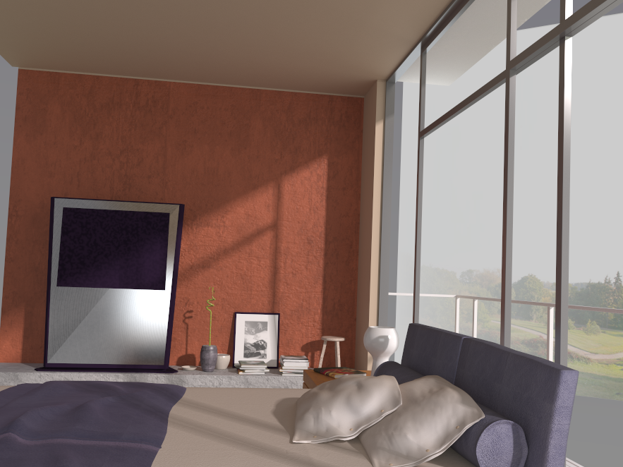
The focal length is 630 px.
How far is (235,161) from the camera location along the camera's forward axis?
21.2ft

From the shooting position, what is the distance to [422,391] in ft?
8.05

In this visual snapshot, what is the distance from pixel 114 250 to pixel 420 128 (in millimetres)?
2994

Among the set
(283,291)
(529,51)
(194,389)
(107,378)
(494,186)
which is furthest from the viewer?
(494,186)

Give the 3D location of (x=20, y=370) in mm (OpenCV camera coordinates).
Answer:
(-2595, 1223, 5606)

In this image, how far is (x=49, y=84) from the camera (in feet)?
20.6

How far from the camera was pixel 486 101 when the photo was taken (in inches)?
900

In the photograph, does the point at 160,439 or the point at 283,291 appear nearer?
the point at 160,439

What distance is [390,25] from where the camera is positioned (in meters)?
4.83

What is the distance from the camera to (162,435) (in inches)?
94.3

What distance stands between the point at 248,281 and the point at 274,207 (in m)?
0.81

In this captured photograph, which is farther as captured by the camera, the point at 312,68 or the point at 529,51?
the point at 312,68

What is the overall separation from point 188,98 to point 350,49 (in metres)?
1.93

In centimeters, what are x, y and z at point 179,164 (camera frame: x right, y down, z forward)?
(-134, -70, 639)

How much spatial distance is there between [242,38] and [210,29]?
0.29 meters

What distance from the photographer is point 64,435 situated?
2.24m

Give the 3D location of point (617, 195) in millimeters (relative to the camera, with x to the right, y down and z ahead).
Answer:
(10010, -1257, 20304)

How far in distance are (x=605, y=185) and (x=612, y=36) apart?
501 centimetres

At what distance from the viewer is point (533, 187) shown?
21726 mm

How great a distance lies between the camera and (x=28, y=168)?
6.19 m

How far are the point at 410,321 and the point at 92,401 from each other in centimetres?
2168

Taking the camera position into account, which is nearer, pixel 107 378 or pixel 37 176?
pixel 107 378

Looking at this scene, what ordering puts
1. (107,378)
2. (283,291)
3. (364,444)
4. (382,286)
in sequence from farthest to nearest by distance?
1. (283,291)
2. (382,286)
3. (107,378)
4. (364,444)
